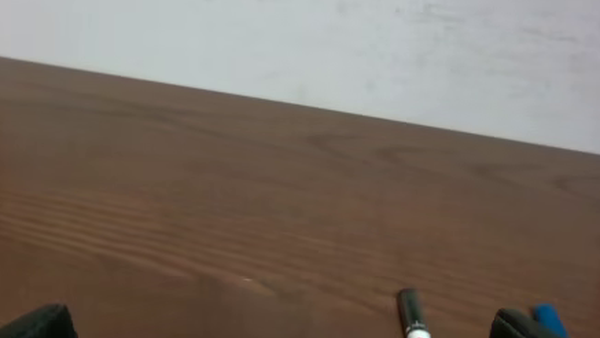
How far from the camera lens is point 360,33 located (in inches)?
22.88

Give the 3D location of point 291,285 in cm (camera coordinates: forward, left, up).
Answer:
(33.5, 0.7, -8.7)

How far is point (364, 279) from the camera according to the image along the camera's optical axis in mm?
352

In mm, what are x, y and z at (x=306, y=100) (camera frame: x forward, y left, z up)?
(636, -9, 96)

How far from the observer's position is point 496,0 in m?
0.539

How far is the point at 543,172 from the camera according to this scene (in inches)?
21.70

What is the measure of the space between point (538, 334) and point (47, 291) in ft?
1.024

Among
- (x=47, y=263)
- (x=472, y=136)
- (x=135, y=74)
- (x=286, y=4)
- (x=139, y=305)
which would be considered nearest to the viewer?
(x=139, y=305)

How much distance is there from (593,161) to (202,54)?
54.4 centimetres

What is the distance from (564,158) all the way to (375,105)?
0.254 m

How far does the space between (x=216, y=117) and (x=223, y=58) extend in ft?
0.341

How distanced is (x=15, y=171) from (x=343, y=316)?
0.339 m

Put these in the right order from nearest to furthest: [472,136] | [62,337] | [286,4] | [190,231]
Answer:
[62,337] < [190,231] < [286,4] < [472,136]

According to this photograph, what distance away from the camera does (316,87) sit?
62.5cm

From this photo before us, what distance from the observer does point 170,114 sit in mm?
564

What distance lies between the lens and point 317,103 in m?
0.636

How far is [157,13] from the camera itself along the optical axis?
1.994ft

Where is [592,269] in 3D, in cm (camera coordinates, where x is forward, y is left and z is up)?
(40.0, -25.6, -8.9)

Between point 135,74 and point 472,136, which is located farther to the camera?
point 135,74

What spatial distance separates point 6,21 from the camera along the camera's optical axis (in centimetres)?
64.4

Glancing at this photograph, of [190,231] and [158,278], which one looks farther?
[190,231]

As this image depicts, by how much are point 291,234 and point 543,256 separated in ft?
0.745
